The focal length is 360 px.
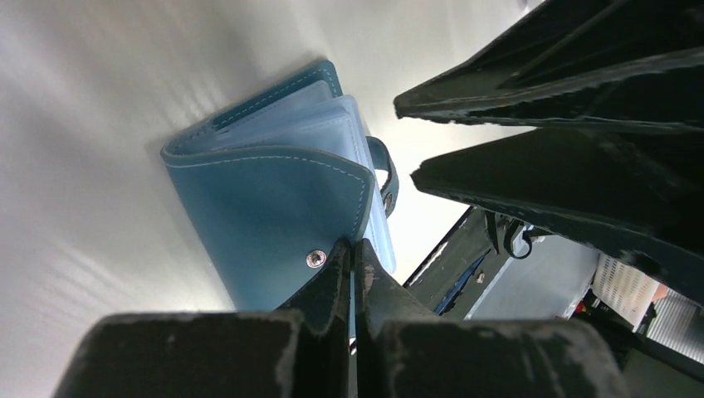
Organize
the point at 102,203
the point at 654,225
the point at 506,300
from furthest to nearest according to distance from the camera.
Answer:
the point at 506,300 → the point at 102,203 → the point at 654,225

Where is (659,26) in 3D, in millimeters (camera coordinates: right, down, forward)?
(81, -47, 95)

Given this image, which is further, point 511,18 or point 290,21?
point 511,18

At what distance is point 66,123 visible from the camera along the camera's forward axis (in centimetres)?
10.5

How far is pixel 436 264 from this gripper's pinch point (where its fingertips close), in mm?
150

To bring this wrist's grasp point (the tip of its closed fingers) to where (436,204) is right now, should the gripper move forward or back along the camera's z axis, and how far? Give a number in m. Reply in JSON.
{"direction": "forward", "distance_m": 0.107}

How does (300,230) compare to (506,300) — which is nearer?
(300,230)

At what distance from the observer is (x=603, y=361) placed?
0.031 m

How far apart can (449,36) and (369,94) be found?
0.068 metres

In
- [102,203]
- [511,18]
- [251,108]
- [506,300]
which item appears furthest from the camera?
[506,300]

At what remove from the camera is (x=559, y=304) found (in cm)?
63.5

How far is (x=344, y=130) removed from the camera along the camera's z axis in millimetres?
129

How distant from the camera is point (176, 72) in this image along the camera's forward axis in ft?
0.392

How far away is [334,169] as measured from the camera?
0.384 feet

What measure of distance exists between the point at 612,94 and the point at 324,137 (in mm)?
85

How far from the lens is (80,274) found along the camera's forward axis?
120 millimetres

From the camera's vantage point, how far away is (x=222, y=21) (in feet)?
0.406

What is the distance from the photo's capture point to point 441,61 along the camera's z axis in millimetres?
208

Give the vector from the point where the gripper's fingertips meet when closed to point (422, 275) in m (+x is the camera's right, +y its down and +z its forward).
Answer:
(0.052, 0.039, 0.125)

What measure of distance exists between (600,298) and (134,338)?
38.79 inches

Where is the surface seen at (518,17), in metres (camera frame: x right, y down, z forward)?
(0.111, -0.126, 0.246)

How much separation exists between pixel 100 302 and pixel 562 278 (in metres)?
0.637

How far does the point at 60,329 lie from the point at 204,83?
0.098 meters

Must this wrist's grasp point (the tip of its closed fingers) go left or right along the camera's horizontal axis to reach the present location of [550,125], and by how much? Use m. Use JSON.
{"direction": "right", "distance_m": 0.054}

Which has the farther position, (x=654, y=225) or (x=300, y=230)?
(x=300, y=230)

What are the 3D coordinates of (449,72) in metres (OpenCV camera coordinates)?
(0.032, -0.044, 0.123)

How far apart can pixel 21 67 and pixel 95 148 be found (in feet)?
0.087
